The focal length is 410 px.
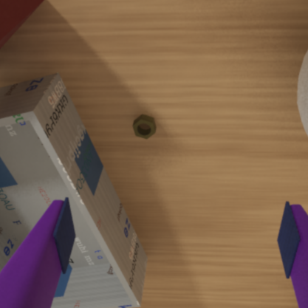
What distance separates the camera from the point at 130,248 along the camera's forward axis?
0.229 meters

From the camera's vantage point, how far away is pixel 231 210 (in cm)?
22.2

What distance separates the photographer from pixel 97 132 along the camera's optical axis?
0.201 meters

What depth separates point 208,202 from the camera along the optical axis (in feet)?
0.724

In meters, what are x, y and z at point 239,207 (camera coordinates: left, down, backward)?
(-0.046, 0.029, -0.221)

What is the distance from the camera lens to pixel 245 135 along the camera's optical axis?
0.634 feet

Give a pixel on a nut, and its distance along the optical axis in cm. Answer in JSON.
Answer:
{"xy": [142, 131], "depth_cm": 19.5}

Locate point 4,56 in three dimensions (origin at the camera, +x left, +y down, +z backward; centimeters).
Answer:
(6.5, -4.2, -18.2)

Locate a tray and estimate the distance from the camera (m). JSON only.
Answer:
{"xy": [17, 187], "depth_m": 0.224}

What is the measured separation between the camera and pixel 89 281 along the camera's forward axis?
0.248 metres

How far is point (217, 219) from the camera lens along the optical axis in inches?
8.95

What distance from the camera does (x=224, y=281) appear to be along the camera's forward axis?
0.258 meters
